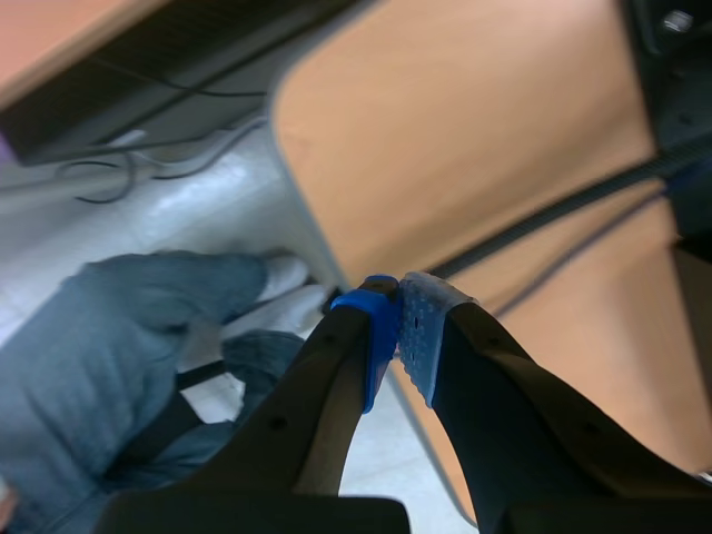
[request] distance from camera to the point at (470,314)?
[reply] ~0.102 metres
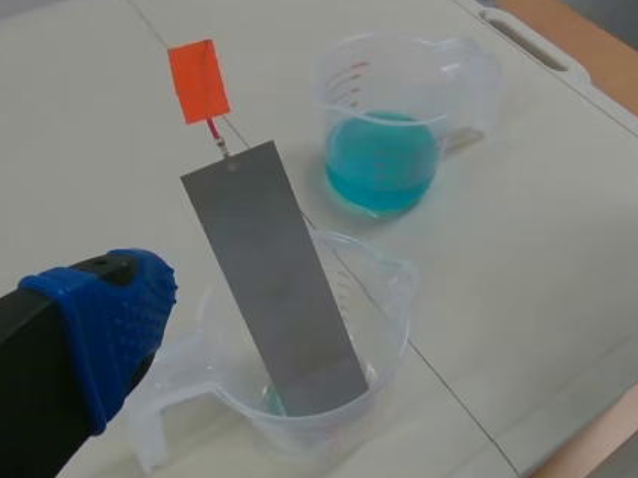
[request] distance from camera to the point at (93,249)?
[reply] ~0.395 metres
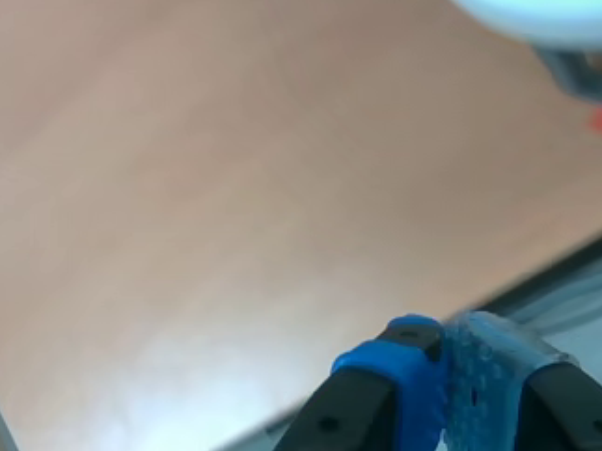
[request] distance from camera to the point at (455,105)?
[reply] ~0.417 metres
